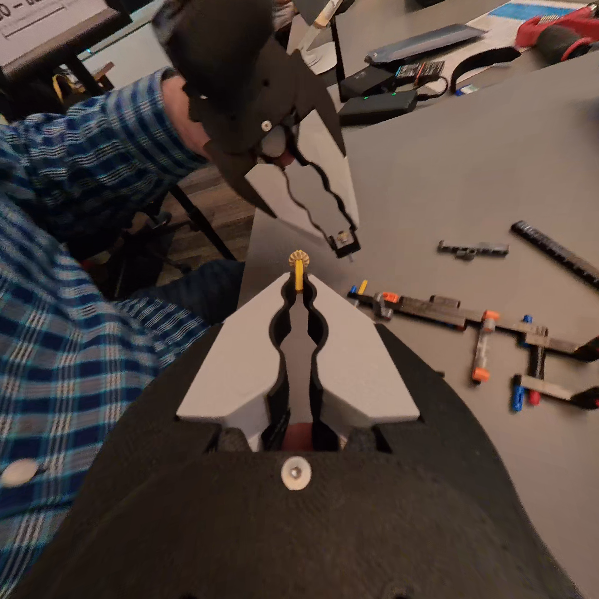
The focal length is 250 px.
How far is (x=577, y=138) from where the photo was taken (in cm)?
26.9

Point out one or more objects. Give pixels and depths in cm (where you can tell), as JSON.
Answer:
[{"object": "yellow axle", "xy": [298, 279]}, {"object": "tan gear", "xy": [298, 257], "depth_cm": 15.3}]

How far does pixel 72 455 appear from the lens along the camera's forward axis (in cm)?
16.3

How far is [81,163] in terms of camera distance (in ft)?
0.85

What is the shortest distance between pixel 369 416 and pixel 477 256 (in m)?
0.24

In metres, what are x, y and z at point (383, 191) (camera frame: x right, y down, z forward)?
(0.108, -0.138, 0.323)

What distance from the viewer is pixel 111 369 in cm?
20.8

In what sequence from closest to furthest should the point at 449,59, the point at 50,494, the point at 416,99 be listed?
the point at 50,494
the point at 416,99
the point at 449,59

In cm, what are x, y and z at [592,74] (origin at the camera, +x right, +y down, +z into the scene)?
(36.4, -28.0, 31.2)

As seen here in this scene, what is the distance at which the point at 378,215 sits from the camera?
303mm

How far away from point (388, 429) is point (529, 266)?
0.24 metres

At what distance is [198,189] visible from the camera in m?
2.10

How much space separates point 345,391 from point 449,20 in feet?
2.96

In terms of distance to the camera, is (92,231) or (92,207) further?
(92,231)

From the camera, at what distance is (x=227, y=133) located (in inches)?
6.91

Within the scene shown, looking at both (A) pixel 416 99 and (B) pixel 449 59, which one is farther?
(B) pixel 449 59

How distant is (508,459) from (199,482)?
19.7 cm

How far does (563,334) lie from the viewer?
7.18 inches
